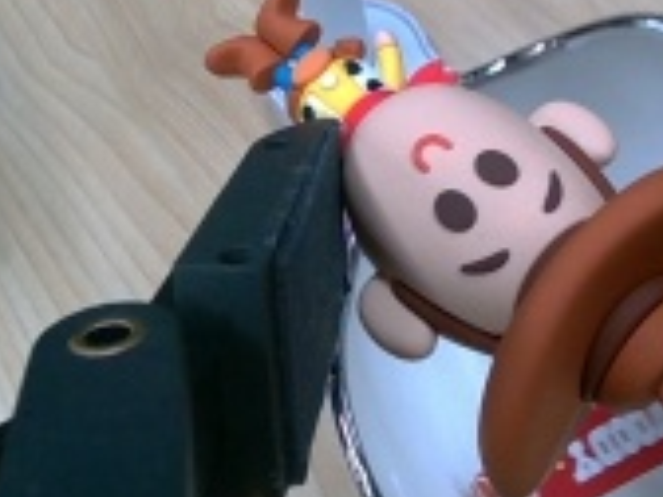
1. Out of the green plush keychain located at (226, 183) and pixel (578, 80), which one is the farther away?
Not in frame
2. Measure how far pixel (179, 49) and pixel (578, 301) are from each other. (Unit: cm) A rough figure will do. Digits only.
28
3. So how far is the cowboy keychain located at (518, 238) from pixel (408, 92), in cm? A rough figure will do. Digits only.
3
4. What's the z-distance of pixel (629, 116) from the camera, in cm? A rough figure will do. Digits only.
20
